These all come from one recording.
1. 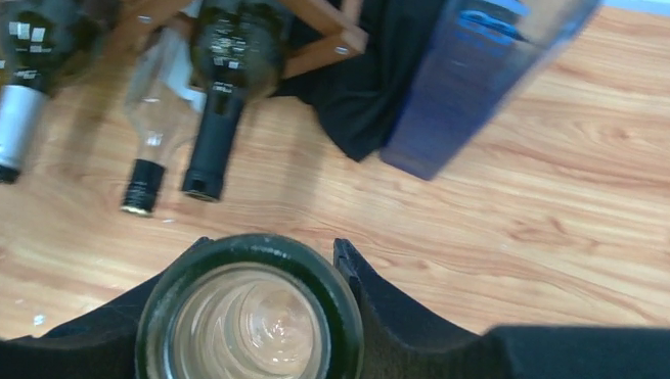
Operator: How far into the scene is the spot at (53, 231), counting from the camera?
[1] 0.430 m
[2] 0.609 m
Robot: [1]
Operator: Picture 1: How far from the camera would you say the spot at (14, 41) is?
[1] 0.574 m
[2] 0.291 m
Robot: [2]
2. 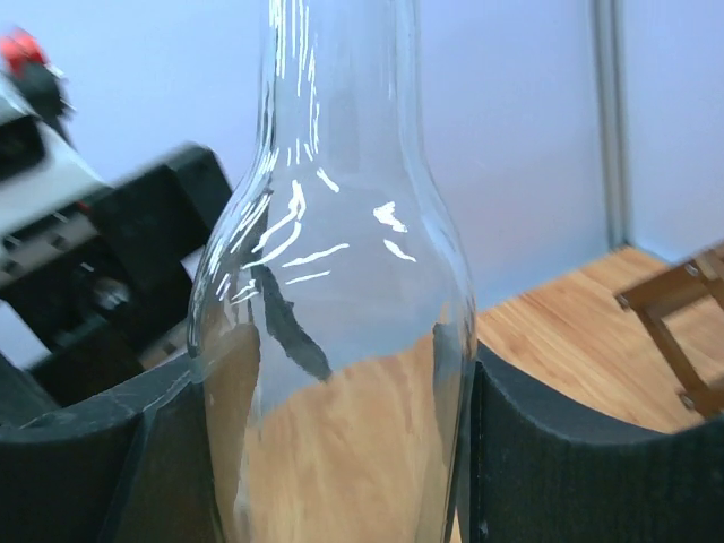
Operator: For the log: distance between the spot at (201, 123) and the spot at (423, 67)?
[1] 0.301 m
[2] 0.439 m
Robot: [1]
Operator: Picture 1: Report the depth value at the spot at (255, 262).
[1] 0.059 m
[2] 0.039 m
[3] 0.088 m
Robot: [3]
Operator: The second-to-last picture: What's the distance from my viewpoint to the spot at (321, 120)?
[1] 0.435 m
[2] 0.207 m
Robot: [1]
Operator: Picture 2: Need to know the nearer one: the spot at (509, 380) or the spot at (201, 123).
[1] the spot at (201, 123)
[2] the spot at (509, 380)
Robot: [2]
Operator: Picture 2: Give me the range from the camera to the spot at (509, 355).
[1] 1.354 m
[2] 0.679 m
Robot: [2]
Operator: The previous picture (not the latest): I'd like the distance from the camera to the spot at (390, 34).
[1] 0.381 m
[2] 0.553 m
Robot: [1]
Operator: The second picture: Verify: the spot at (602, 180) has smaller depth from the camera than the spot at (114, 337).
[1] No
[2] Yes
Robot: [1]
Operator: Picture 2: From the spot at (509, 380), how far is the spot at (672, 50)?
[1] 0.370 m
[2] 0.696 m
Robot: [2]
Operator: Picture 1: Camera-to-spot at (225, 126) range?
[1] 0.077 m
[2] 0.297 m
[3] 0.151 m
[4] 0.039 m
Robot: [2]
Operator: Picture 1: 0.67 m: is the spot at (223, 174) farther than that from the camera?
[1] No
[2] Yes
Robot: [1]
